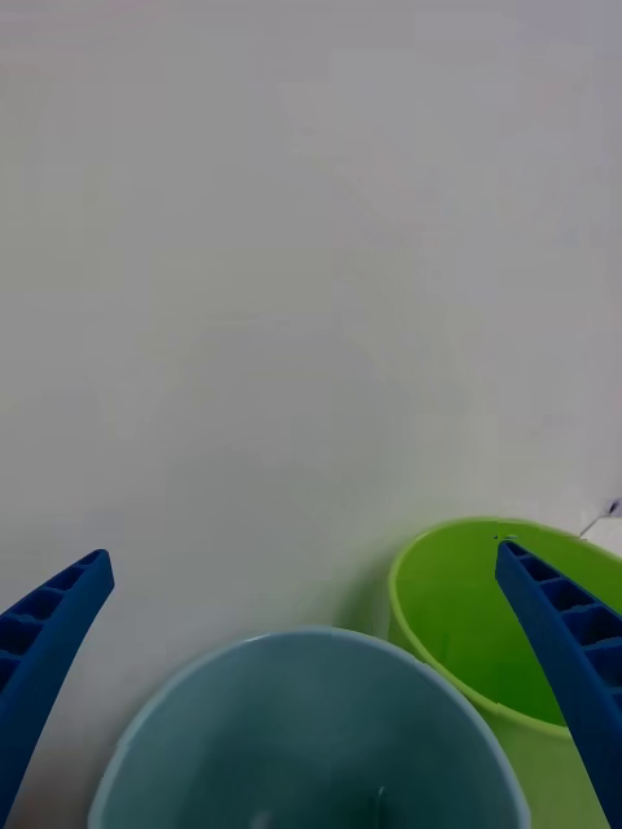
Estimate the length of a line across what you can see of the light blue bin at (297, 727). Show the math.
Physical size ≈ 15.7 cm
Edge pixels: (128, 728), (487, 728)
Size in the image = 487 − 128 = 359 px
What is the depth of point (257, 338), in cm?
21.9
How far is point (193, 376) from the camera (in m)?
0.204
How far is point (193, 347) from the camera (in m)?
0.200
